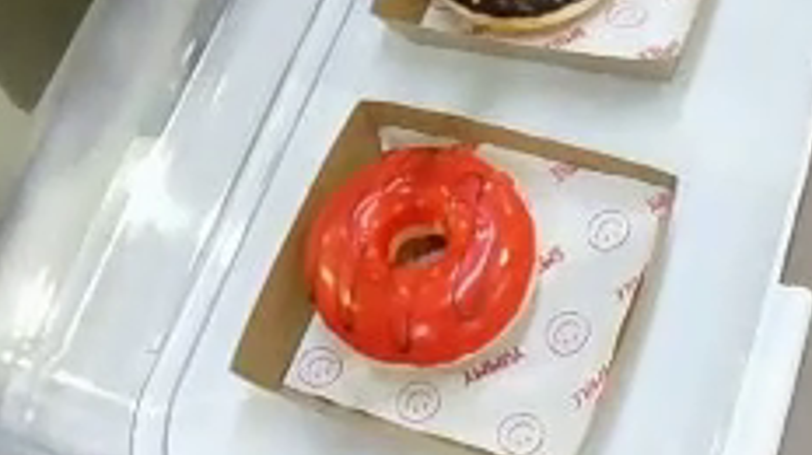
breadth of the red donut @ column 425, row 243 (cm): 8.8
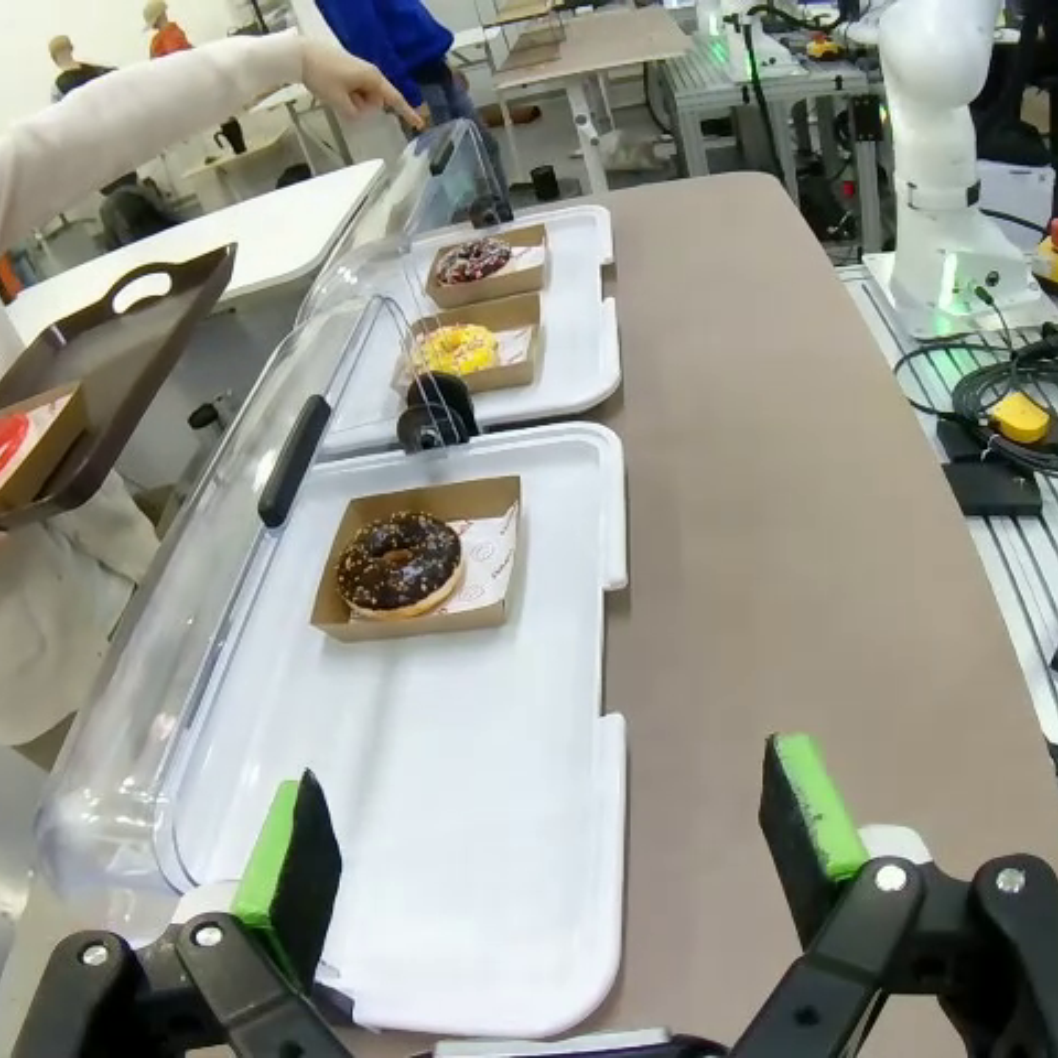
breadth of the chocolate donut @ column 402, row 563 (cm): 9.1
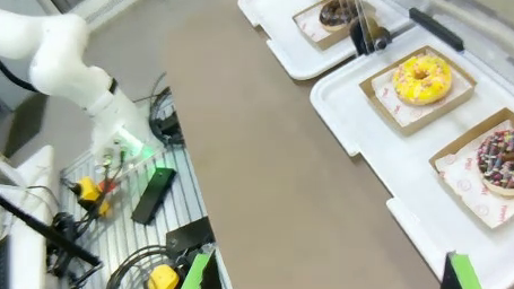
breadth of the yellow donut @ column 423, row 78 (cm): 9.2
